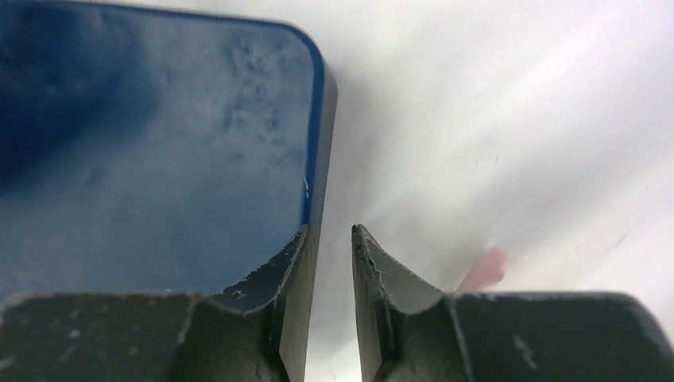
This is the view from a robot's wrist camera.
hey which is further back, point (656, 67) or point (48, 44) point (656, 67)
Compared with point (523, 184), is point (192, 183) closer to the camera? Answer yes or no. yes
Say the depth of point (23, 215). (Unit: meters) 0.165 m
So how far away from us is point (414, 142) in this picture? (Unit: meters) 0.207 m
